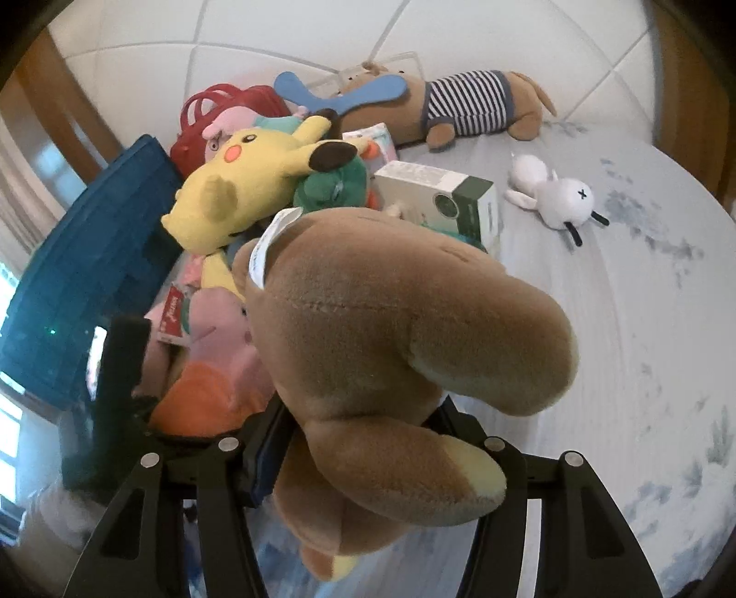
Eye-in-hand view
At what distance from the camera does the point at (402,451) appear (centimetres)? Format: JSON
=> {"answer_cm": 6.2}
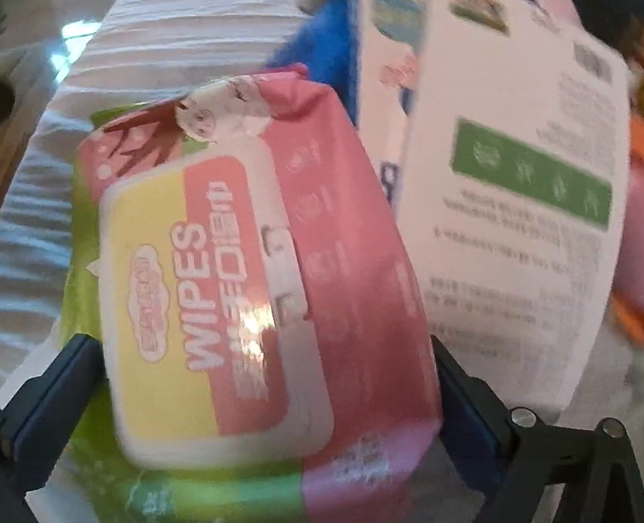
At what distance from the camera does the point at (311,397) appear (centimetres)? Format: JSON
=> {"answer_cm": 8.3}
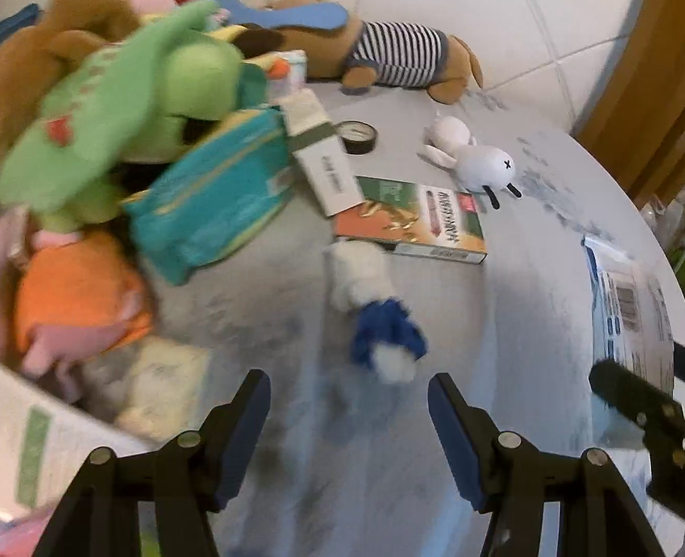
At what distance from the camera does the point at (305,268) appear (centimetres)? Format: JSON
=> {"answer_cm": 27.3}
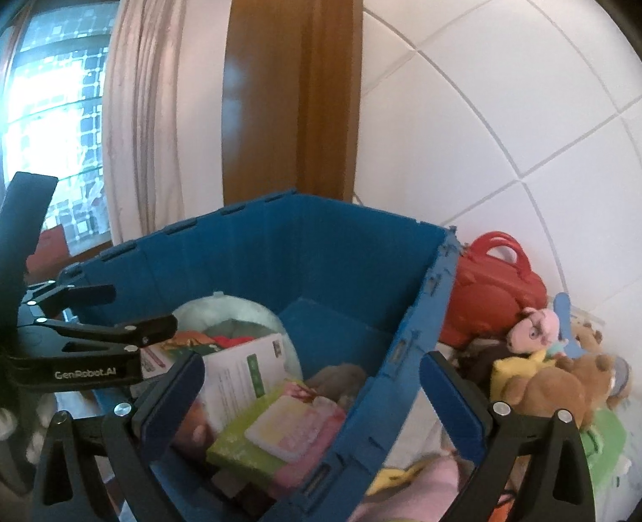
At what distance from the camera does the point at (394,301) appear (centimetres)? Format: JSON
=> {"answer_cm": 59.8}
